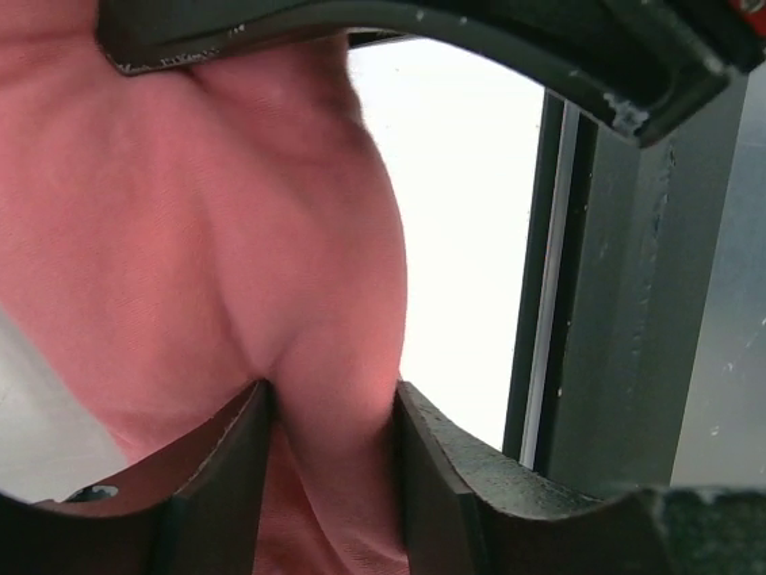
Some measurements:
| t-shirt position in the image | <237, 230> |
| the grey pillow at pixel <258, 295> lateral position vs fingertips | No grey pillow in this image. |
